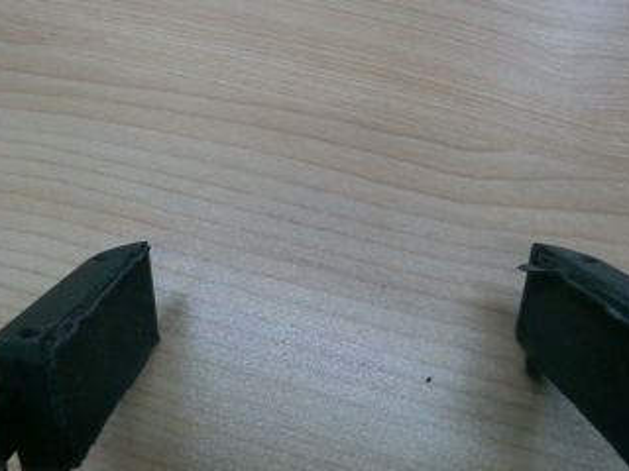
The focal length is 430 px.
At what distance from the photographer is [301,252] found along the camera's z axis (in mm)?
107

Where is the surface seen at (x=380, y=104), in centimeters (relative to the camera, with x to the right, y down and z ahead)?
(2.0, -4.0, 13.2)

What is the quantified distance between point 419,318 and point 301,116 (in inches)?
2.69

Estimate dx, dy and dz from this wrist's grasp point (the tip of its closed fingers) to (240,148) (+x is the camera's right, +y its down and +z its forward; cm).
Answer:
(-2.6, -3.4, 1.0)

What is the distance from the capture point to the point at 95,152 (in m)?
0.12

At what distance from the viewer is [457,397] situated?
92 mm

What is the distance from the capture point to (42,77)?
134mm

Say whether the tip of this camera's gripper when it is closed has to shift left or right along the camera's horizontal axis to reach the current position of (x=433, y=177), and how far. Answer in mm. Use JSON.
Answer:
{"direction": "right", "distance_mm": 28}

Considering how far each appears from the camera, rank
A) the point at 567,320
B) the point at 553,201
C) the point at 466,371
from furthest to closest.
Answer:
the point at 553,201
the point at 466,371
the point at 567,320

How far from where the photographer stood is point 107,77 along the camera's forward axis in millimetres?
135

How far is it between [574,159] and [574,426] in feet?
0.24

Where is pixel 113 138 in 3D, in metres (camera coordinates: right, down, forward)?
(-0.059, -0.029, 0.123)

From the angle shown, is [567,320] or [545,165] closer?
[567,320]

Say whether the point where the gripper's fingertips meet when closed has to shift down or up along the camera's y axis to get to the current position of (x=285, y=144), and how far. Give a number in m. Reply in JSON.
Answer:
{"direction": "up", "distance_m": 0.035}

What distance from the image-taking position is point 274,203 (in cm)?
11.4

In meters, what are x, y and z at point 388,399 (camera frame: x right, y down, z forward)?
(0.016, 0.035, 0.092)

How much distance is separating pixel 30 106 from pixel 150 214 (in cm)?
5.9

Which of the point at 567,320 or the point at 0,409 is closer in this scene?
the point at 0,409

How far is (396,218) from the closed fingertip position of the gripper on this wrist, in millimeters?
21

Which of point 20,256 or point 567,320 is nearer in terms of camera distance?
point 567,320

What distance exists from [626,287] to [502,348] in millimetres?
34

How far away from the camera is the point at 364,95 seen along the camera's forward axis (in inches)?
5.25

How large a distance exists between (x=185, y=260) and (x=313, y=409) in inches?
1.85

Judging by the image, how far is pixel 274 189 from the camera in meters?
0.12

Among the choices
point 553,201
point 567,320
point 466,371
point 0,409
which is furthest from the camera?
point 553,201

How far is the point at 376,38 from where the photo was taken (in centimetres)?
14.7
